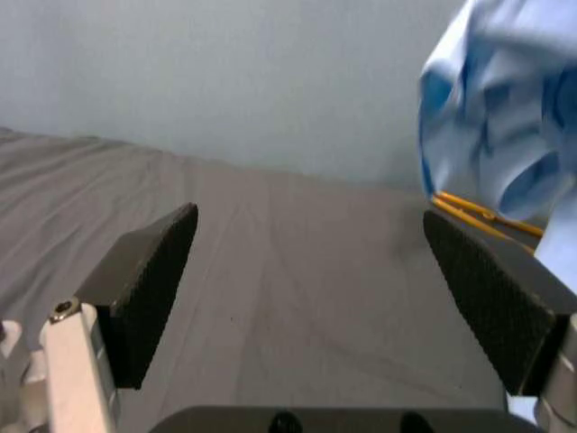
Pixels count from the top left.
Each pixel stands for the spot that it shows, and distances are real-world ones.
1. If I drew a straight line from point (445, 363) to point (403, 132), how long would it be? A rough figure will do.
18 inches
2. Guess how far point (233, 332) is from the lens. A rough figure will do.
13 inches
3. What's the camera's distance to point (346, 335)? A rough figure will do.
13 inches
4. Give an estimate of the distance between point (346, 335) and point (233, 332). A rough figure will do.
5 inches
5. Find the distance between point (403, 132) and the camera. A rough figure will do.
27 inches
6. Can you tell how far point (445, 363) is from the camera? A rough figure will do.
13 inches
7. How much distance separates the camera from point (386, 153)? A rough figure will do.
28 inches
